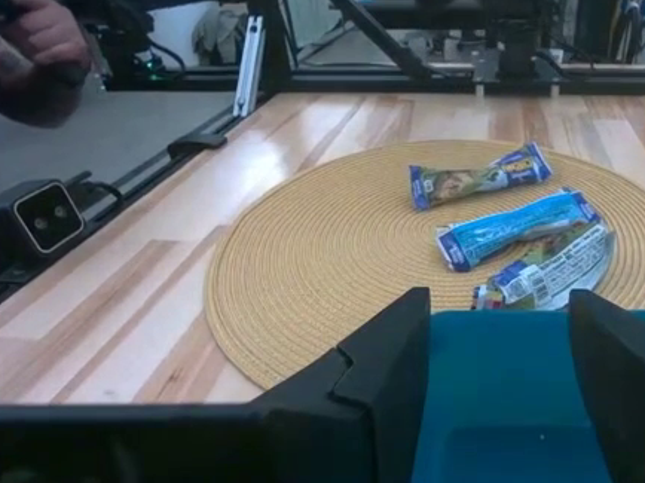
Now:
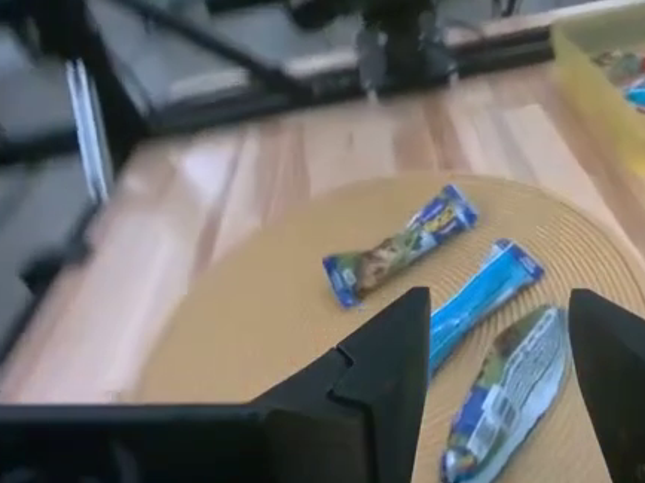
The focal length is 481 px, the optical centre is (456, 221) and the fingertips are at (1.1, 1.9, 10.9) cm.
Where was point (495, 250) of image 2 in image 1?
[560, 191]
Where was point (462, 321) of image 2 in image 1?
[517, 228]
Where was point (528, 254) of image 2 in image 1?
[589, 203]
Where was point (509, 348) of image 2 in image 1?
[553, 249]
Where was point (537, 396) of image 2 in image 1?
[570, 290]
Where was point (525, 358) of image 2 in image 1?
[566, 260]
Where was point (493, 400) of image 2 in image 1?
[530, 273]
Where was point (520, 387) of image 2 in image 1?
[557, 281]
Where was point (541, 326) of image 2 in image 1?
[588, 236]
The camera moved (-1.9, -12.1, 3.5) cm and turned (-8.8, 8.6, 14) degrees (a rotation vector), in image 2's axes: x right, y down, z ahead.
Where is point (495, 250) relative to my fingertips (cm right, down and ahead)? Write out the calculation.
Match in image 1: (560, 191)
Lens distortion: small
Without the rotation = (560, 191) rotated by (8.8, -8.6, -14) degrees = (469, 102)
Disparity in y = 102 - 250 = -148 px
Pixels from centre = 102 - 221 = -119 px
Depth = (focal length * move down - pixels from centre * move ahead) / disparity = (481 * (-12.1) - (-119) * 3.5) / (-148) = (-5820.1 - (-416.5)) / (-148) = -5403.6 / (-148) = 36.5 cm
Right of the camera = (x - centre x) * depth / focal length = (495 - 456) * 36.5 / 481 = 3.0 cm
Down from the camera = (y - centre y) * depth / focal length = (250 - 221) * 36.5 / 481 = 2.2 cm
Offset = (right, down, depth) - fingertips = (3.0, 2.2, 36.5) - (1.1, 1.9, 10.9) = (1.9, 0.3, 25.6) cm
Is that point where the fingertips would close? no
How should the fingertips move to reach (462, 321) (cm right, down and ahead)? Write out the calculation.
Match in image 1: (517, 228)
Lens distortion: small
Without the rotation = (517, 228) rotated by (8.8, -8.6, -14) degrees = (436, 148)
Disparity in y = 148 - 321 = -173 px
Pixels from centre = 148 - 221 = -73 px
Depth = (focal length * move down - pixels from centre * move ahead) / disparity = (481 * (-12.1) - (-73) * 3.5) / (-173) = (-5820.1 - (-255.5)) / (-173) = -5564.6 / (-173) = 32.2 cm
Right of the camera = (x - centre x) * depth / focal length = (462 - 456) * 32.2 / 481 = 0.4 cm
Down from the camera = (y - centre y) * depth / focal length = (321 - 221) * 32.2 / 481 = 6.7 cm
Offset = (right, down, depth) - fingertips = (0.4, 6.7, 32.2) - (1.1, 1.9, 10.9) = (-0.7, 4.8, 21.3) cm
Is that point where the fingertips would close? no
